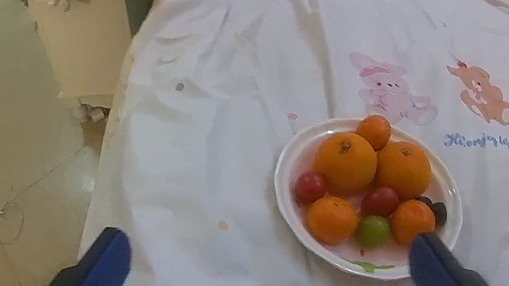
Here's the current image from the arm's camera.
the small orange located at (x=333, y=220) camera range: 290 millimetres.
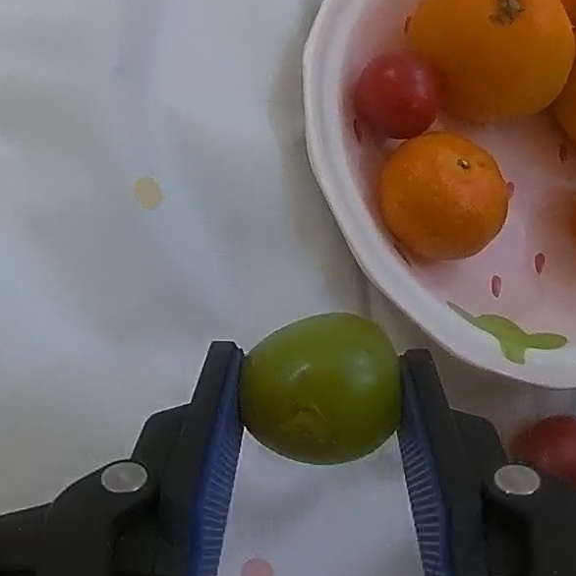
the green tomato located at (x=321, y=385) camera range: 106 millimetres.
